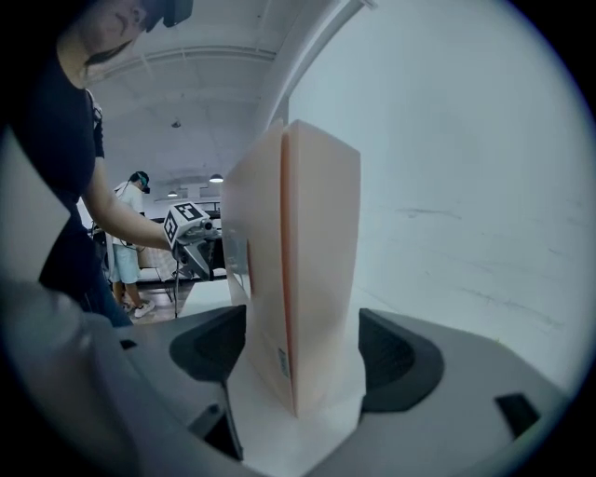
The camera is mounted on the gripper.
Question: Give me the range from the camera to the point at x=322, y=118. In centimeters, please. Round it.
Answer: 59 centimeters.

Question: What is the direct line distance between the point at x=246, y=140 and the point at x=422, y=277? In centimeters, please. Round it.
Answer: 516 centimeters.

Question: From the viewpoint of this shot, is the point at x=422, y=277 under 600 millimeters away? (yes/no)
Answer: Yes.

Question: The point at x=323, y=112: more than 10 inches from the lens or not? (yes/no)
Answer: Yes.

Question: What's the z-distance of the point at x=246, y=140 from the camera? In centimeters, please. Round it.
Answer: 376 centimeters.

